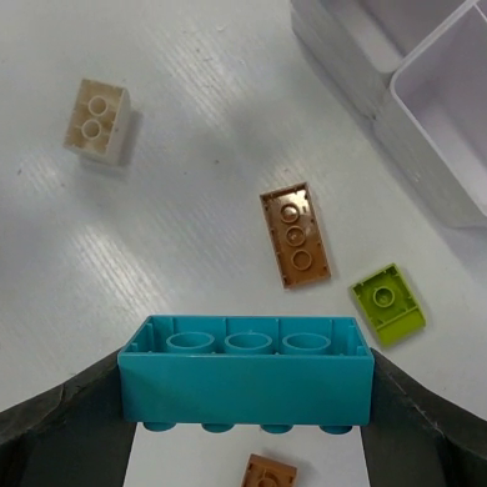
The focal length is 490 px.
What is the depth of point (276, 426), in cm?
12.8
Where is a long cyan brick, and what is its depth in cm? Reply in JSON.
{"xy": [246, 371], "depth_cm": 12.1}
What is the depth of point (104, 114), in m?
0.321
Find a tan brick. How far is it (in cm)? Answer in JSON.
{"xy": [98, 119], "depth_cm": 32.3}
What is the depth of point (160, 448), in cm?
34.1
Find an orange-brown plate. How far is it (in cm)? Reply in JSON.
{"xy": [295, 234], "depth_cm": 32.5}
